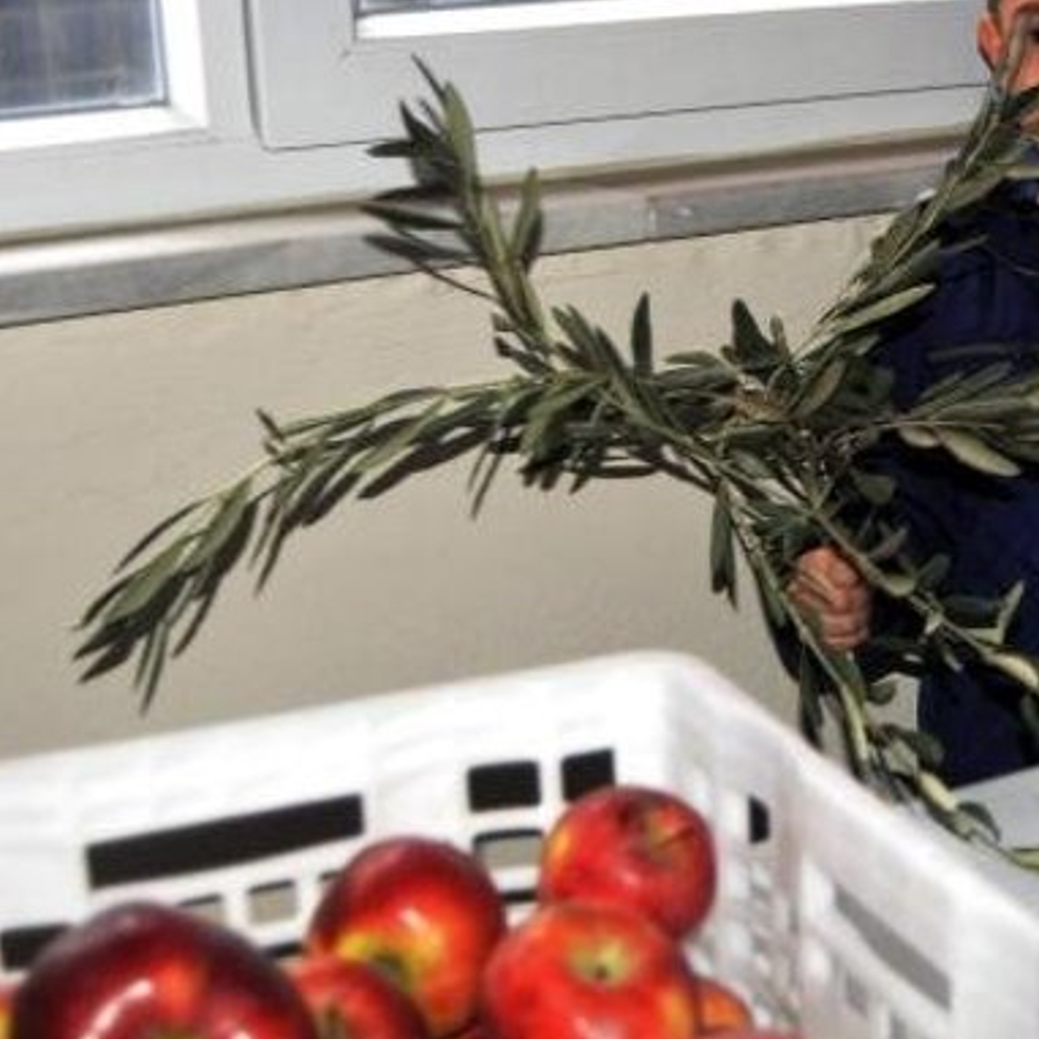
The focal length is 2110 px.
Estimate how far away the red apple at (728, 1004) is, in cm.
78.1
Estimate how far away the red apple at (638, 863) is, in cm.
82.2
